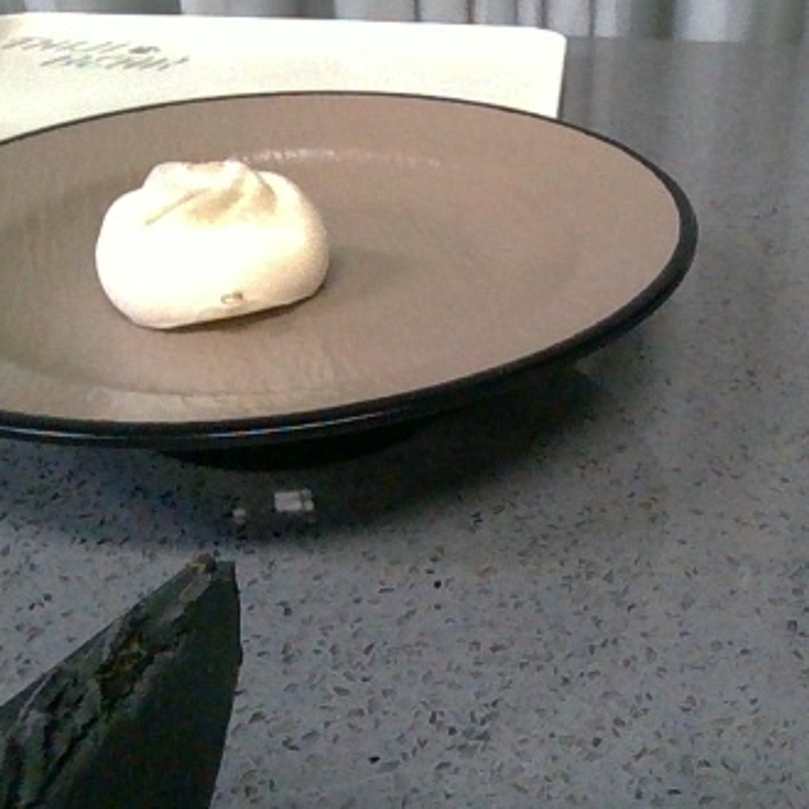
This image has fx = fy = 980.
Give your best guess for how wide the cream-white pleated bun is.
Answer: approx. 58 mm
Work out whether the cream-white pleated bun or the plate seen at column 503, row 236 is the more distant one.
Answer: the plate
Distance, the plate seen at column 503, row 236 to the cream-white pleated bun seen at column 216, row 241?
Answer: approx. 93 mm
